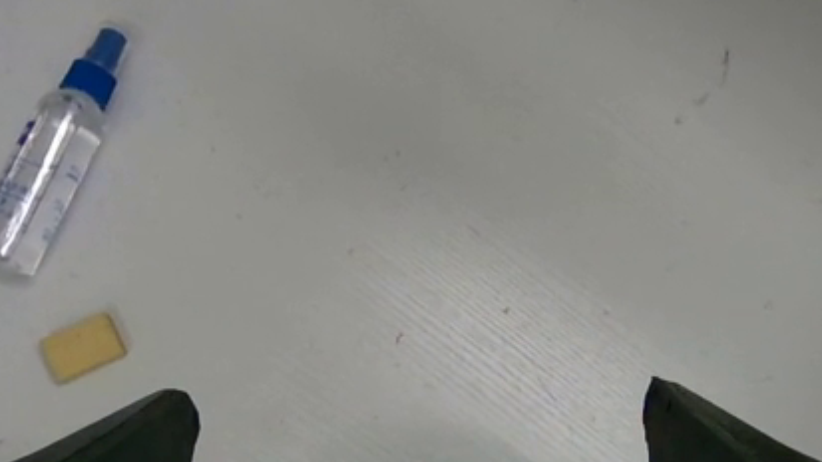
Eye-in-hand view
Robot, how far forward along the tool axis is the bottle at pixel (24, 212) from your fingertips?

18.3 centimetres

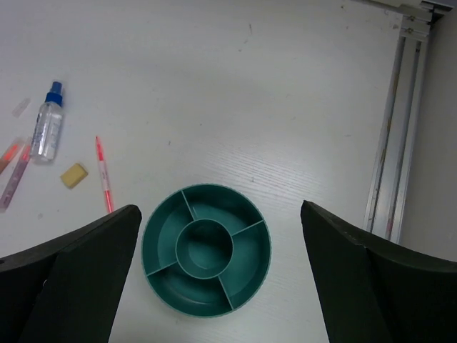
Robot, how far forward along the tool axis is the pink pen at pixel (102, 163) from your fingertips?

21.2 centimetres

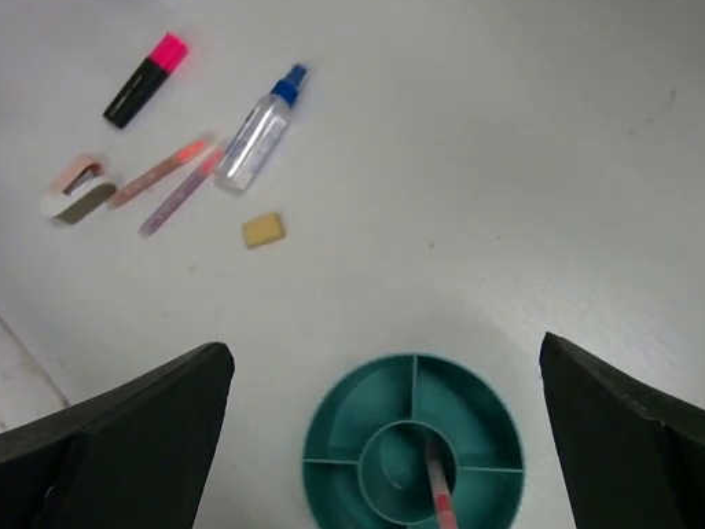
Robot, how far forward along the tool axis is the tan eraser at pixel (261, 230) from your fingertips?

26.6 centimetres

